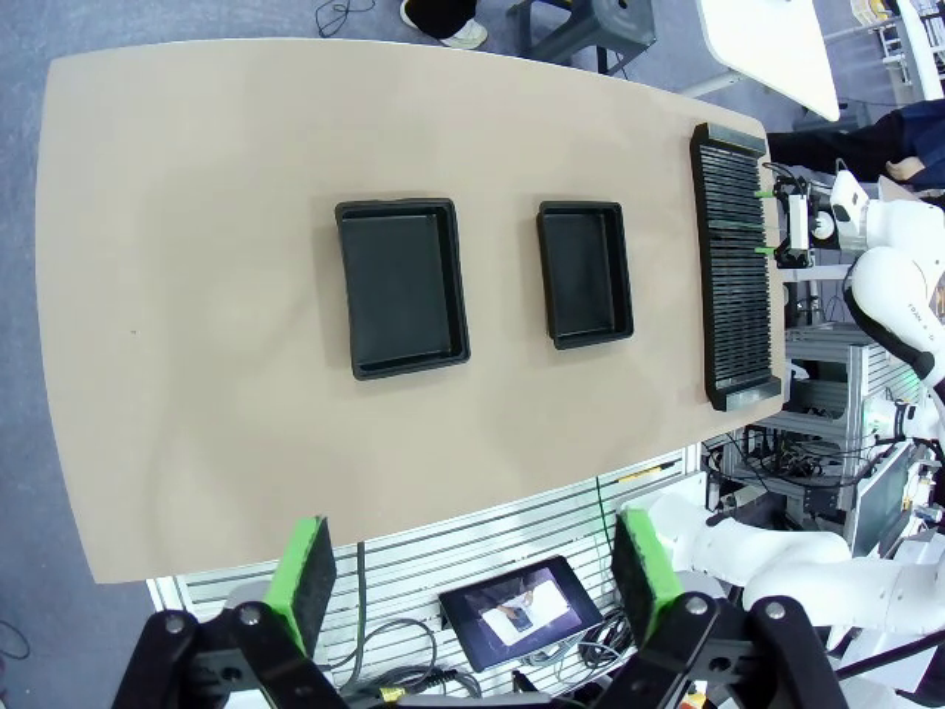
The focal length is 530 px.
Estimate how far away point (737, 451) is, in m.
2.026
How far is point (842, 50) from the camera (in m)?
2.712
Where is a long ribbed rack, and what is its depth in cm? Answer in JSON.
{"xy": [737, 266], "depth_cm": 83.8}
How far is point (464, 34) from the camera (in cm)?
147.2
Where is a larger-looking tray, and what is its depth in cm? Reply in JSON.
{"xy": [400, 288], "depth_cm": 60.1}
